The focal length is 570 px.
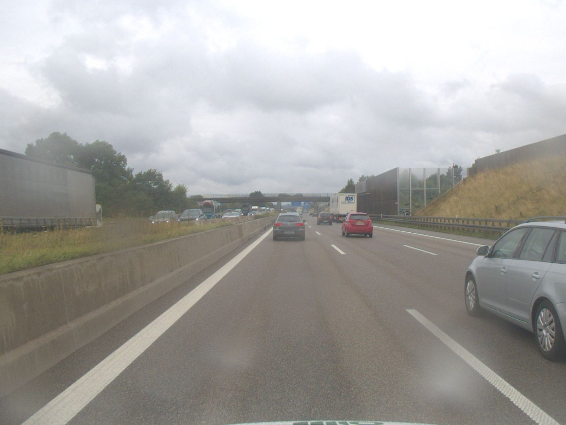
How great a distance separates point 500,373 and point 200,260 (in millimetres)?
10173

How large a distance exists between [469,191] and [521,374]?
65782 millimetres

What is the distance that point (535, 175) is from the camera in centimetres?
5177

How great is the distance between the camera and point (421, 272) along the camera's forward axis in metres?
14.7

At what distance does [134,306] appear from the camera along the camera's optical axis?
8.52 metres

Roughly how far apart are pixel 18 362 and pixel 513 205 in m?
47.5

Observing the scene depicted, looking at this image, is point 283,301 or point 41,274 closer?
point 41,274

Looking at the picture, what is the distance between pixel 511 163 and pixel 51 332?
2597 inches

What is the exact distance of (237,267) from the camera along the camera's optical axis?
1566 centimetres

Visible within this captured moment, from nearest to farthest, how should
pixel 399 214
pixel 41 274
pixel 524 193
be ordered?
pixel 41 274
pixel 524 193
pixel 399 214

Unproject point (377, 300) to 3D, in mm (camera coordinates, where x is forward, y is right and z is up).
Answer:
(9866, 1640, -1463)

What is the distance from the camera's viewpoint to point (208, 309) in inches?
356

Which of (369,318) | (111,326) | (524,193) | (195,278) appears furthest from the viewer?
(524,193)

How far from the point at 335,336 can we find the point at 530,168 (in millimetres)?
54478

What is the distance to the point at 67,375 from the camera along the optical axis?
537cm

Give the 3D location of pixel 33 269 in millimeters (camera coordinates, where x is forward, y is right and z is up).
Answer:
(6053, -2587, -561)

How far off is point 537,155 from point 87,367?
2341 inches

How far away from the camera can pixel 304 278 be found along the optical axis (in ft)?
43.1

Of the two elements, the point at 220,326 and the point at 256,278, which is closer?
the point at 220,326

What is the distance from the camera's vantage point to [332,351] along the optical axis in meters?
6.32

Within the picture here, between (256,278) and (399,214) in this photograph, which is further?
(399,214)

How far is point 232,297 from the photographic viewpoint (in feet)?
33.4

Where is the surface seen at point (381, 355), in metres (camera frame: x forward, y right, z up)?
(6.18, 1.07, -1.48)
